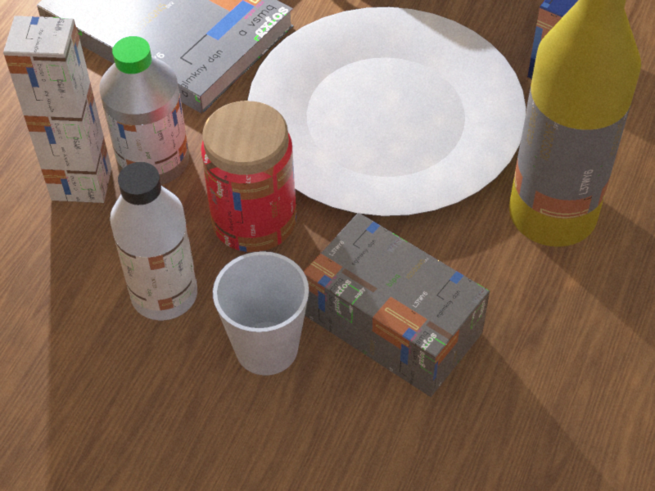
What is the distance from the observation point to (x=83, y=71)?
37.88 inches

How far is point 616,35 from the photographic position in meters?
0.85

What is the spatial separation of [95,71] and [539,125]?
1.466 ft

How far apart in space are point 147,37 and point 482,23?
32.2 centimetres

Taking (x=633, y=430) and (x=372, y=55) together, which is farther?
(x=372, y=55)

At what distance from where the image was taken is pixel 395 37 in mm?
1150

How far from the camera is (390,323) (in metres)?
0.90

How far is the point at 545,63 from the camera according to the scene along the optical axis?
2.885ft

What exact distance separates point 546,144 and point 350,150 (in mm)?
212

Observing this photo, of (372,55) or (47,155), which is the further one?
(372,55)

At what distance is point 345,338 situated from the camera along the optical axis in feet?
3.16

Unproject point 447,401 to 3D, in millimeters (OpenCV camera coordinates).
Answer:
(93, 121, 936)

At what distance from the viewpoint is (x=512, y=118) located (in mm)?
1082

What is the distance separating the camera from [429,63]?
1.14 m

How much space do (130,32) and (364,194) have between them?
0.29 metres

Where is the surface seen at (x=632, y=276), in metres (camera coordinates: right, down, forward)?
(0.252, 0.025, 1.002)
